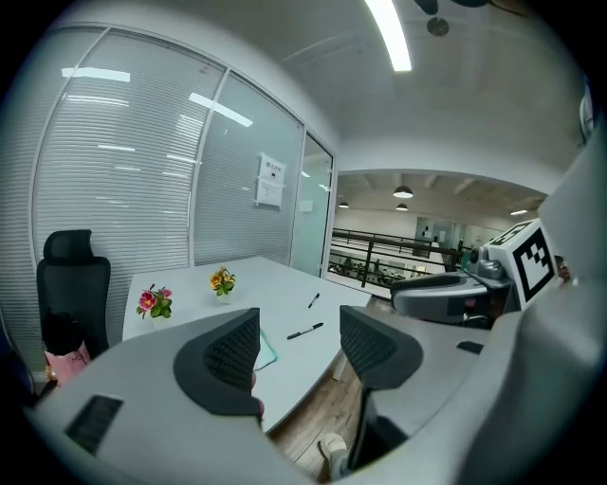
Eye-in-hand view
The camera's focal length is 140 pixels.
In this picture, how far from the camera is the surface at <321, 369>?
0.29m

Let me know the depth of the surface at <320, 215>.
2.37m

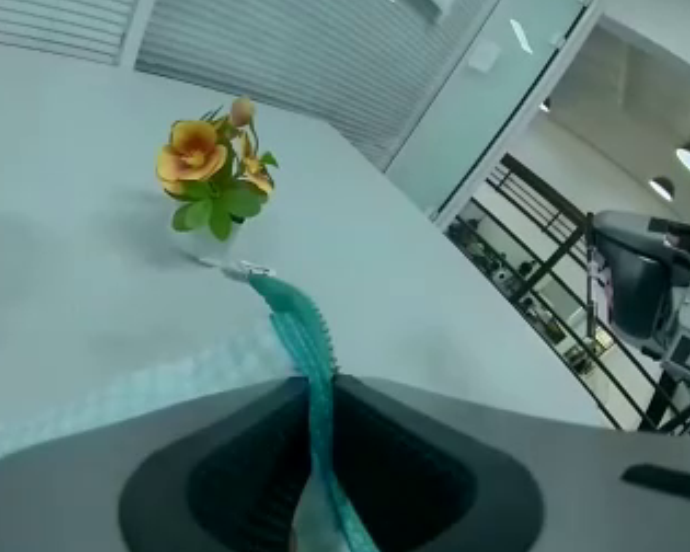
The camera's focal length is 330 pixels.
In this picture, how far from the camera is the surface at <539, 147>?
4.53m

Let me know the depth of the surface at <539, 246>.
2.74m

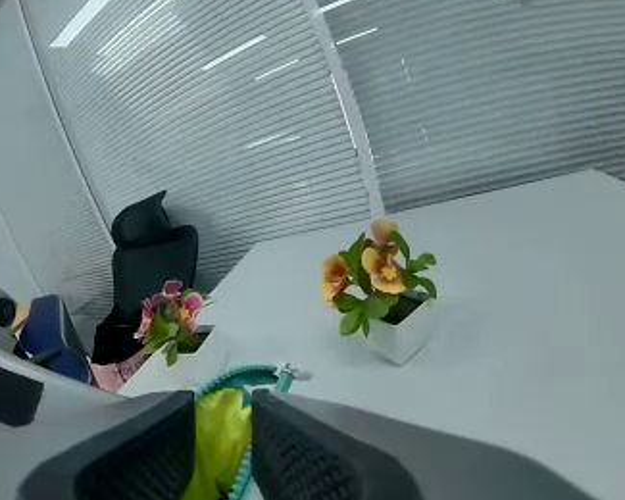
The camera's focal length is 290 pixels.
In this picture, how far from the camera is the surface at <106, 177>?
0.96m

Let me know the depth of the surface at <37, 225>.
1.16m

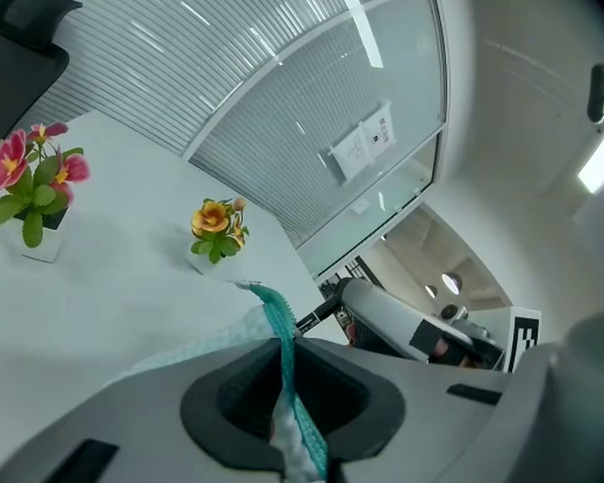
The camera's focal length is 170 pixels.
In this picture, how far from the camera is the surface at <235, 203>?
0.30m

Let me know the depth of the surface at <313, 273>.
2.30m

